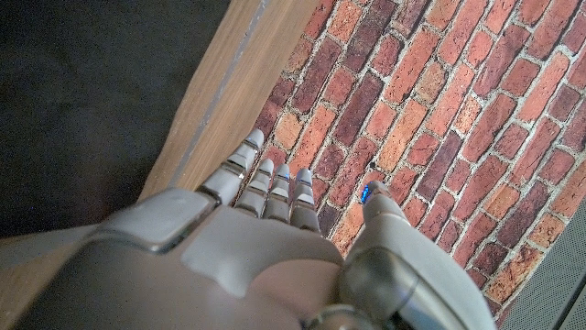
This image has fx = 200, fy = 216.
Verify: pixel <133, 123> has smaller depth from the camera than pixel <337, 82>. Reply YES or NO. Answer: YES
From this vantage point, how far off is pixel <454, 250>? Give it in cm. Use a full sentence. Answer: The camera sees pixel <454, 250> at a depth of 59.7 centimetres.
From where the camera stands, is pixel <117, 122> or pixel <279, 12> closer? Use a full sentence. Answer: Between pixel <117, 122> and pixel <279, 12>, the one that comes first in depth is pixel <117, 122>.
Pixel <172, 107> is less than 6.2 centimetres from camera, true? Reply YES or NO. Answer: NO
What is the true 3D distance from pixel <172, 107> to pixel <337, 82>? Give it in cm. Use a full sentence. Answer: The actual distance between pixel <172, 107> and pixel <337, 82> is close to 46.7 centimetres.
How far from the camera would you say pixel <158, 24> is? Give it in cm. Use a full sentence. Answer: Pixel <158, 24> lies at roughly 12.4 centimetres from the camera.
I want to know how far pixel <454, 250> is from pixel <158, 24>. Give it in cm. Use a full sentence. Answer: A string stretched from pixel <454, 250> to pixel <158, 24> would measure 78.2 centimetres.
